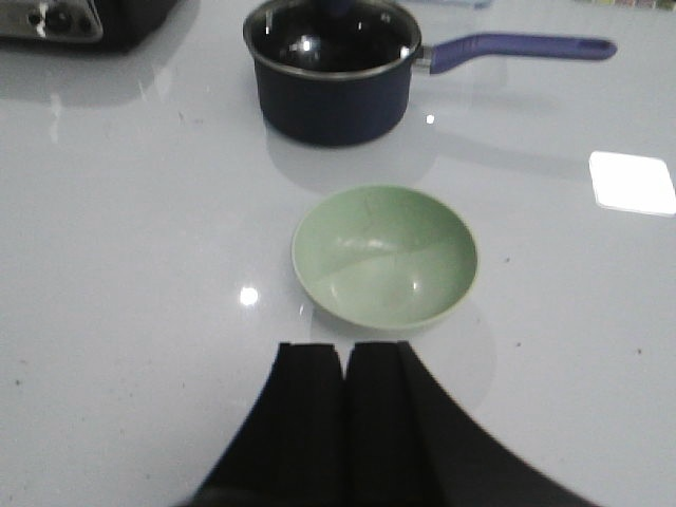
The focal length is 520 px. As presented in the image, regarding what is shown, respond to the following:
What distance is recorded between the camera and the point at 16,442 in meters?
0.340

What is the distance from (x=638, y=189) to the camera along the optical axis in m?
0.494

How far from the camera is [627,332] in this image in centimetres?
39.7

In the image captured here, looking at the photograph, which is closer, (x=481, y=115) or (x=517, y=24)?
(x=481, y=115)

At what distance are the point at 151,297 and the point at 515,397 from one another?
0.922 feet

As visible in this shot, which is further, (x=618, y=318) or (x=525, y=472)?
(x=618, y=318)

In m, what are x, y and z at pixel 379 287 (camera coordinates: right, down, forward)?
(0.036, 0.038, 0.421)

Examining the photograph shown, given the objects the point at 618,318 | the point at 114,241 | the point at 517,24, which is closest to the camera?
the point at 618,318

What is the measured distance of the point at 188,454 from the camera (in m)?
0.337

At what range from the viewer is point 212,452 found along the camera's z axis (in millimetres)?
338

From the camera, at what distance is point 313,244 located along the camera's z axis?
0.417m

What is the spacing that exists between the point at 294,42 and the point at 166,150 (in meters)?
0.167

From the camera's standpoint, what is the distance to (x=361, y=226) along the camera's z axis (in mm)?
438

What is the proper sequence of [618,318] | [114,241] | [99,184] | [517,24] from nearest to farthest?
[618,318], [114,241], [99,184], [517,24]

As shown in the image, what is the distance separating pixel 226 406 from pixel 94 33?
1.503ft

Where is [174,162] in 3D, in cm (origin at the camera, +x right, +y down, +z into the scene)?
(-15.6, -7.7, 51.0)

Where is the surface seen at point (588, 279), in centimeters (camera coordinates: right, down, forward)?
(20.8, 3.1, 42.8)

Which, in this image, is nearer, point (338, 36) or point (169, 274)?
point (169, 274)

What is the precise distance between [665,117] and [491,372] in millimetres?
384

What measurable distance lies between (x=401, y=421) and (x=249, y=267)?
1.154ft

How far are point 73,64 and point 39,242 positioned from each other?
27.3cm

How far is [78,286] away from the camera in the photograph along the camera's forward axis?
1.360 ft

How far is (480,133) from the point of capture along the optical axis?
0.545m
